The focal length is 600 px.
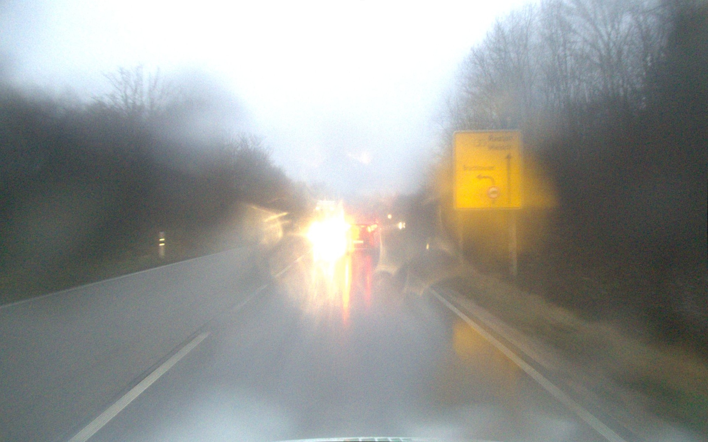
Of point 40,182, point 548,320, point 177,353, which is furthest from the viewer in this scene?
point 40,182

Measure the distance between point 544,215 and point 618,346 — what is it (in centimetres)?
1259

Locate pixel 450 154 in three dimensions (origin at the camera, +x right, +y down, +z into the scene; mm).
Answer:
(2992, -2006, 19745)

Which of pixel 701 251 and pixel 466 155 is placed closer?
pixel 701 251

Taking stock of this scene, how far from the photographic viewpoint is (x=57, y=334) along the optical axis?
772 centimetres

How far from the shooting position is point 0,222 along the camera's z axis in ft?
57.4

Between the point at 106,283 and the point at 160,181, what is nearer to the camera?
the point at 106,283

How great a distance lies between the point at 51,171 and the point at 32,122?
3.77 m

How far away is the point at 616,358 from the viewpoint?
267 inches

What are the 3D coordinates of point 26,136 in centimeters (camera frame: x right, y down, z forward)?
(-1104, -256, 1973)

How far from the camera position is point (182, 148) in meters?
35.4

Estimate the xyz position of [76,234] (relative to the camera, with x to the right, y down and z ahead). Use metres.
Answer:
(-10.86, 0.61, 22.78)

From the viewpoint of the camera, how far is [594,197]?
1712 cm

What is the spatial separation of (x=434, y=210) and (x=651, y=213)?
290 inches

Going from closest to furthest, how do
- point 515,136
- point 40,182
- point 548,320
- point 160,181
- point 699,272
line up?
point 548,320
point 699,272
point 515,136
point 40,182
point 160,181

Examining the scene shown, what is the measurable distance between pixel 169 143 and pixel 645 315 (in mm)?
28399

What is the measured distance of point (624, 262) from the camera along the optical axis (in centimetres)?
1620

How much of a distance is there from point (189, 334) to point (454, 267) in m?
13.1

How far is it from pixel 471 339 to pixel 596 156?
6958 mm

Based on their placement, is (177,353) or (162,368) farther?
(177,353)

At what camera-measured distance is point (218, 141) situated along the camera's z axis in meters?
53.5

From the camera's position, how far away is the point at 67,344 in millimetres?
7099

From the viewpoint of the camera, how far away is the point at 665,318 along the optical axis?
13.9 meters
